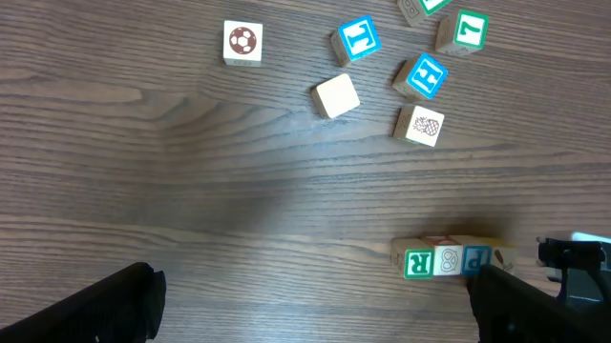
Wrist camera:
(1) If a crop box centered on the pineapple cube at (419,124) were slid until it was centered on the soccer-ball cube at (242,42), would it slide left or right?
Solution: left
(2) Which direction should the pineapple cube at (419,124) be nudged, right or left, to bring it sideways toward the soccer-ball cube at (242,42) in the picture?
Solution: left
(3) Which of the soccer-ball cube at (242,42) or the plain pale cube at (335,95) survives longer if the picture is cropped downward from its top?
Solution: the plain pale cube
